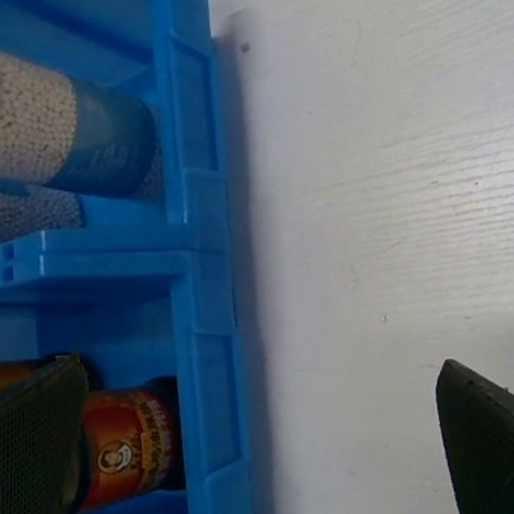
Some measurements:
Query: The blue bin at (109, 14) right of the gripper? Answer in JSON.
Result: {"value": false}
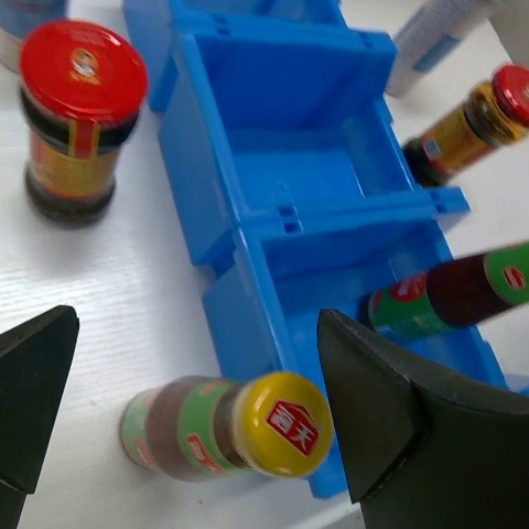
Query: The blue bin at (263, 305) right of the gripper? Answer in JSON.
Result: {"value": true}
